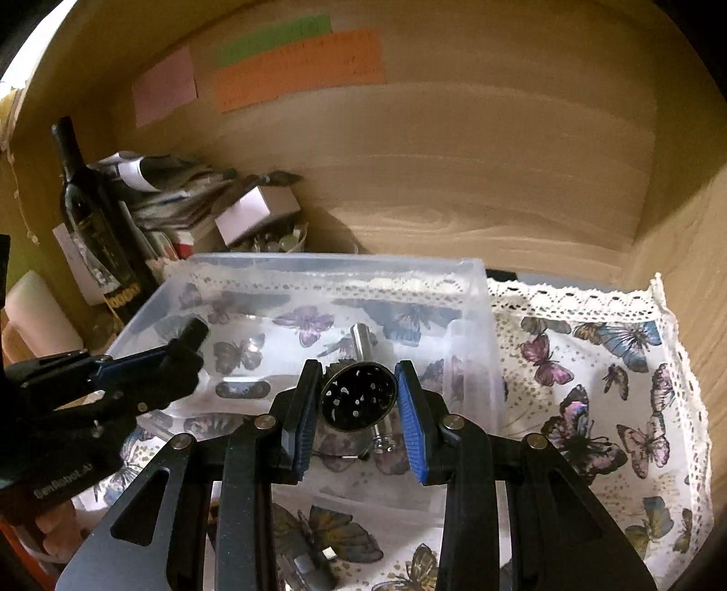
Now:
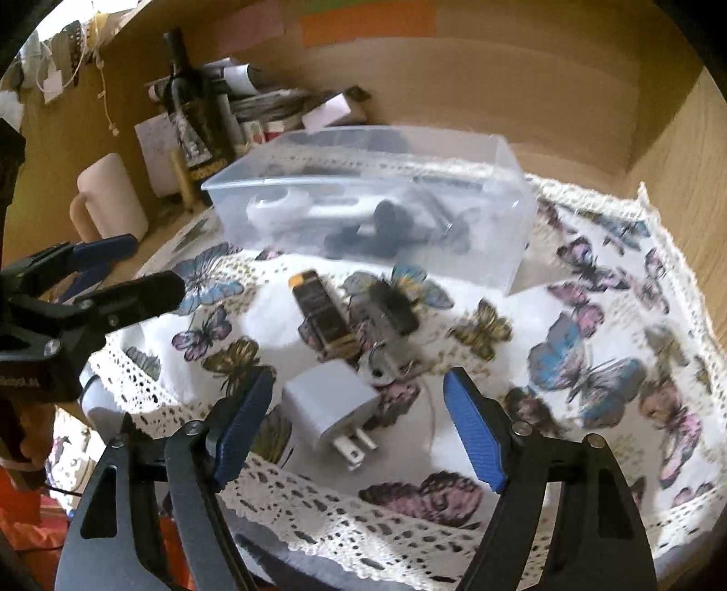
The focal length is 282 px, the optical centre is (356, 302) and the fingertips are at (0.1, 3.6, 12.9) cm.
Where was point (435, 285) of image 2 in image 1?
[362, 528]
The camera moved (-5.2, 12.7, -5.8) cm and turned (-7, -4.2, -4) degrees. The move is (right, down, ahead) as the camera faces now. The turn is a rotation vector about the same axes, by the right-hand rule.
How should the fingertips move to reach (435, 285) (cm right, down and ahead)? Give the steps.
Match in image 1: (362, 528)
Lens distortion: too large to triangulate
Depth by eye: about 19.5 cm
Right of the camera = (x - centre x) * depth / focal length = (435 - 356) * 19.5 / 282 = 5.5 cm
Down from the camera = (y - centre y) * depth / focal length = (285 - 302) * 19.5 / 282 = -1.2 cm
From the fingertips = (right, down, depth) - fingertips = (5.5, -1.2, 19.5) - (0.1, 3.6, 12.9) = (5.4, -4.8, 6.6) cm
Is that point where the fingertips would close? no
